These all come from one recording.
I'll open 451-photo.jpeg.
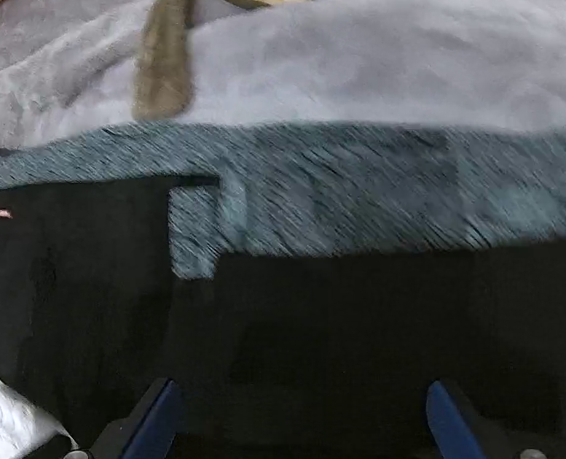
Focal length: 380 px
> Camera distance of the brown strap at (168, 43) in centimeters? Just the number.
22.9
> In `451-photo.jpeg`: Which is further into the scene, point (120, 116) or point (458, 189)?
point (120, 116)
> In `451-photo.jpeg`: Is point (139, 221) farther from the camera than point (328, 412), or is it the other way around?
point (139, 221)
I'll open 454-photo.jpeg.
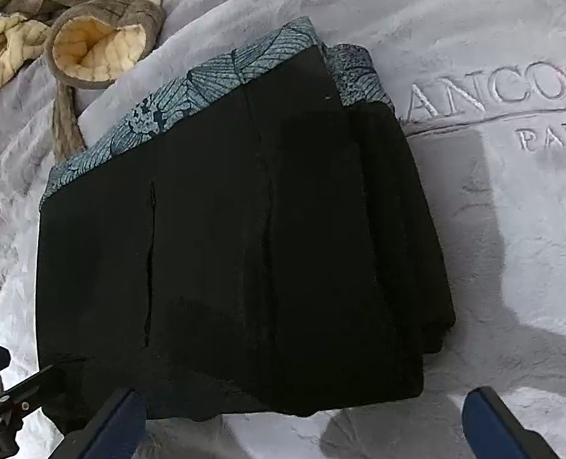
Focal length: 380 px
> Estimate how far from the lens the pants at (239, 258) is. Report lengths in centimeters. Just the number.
15.1
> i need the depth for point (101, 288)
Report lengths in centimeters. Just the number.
20.4
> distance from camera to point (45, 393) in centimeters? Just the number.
20.1
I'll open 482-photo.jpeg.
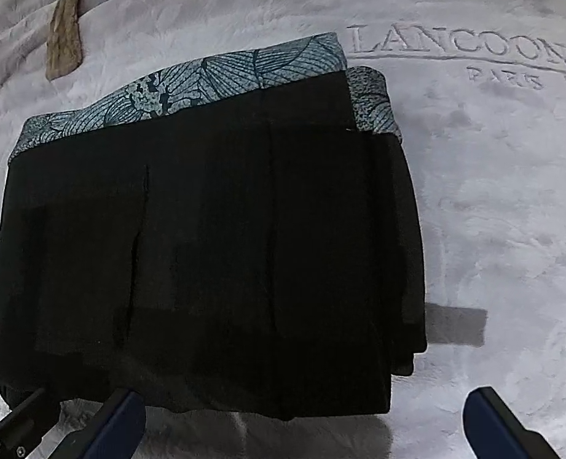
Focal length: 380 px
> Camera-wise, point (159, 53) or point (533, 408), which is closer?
point (533, 408)
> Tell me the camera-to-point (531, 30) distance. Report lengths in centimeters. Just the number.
21.5
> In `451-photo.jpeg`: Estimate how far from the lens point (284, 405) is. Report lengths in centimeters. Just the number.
15.8
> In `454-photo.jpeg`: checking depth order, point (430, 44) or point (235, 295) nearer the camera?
point (235, 295)
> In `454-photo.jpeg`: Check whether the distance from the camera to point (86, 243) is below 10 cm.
no
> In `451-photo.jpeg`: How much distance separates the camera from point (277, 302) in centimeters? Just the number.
17.2
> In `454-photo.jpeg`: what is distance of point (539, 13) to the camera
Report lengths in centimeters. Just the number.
15.9
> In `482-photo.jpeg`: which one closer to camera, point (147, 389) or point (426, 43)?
point (147, 389)
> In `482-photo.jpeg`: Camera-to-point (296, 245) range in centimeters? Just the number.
15.3
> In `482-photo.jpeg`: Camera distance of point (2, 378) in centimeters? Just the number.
19.5
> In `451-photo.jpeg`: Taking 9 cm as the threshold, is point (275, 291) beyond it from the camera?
yes
